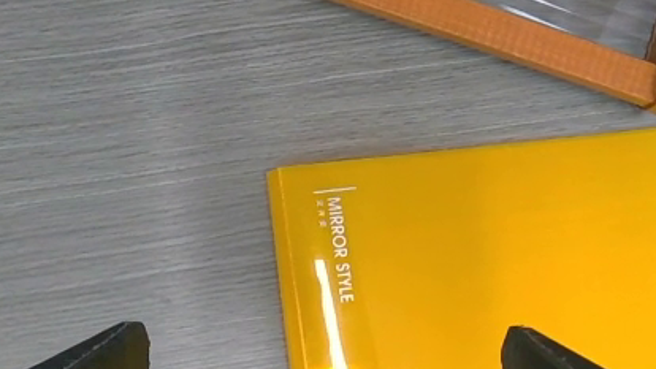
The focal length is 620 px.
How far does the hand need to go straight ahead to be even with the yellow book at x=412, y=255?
Approx. 4.8 in
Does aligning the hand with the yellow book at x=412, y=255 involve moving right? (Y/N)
Y
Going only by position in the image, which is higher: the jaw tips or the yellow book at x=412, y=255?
The yellow book at x=412, y=255
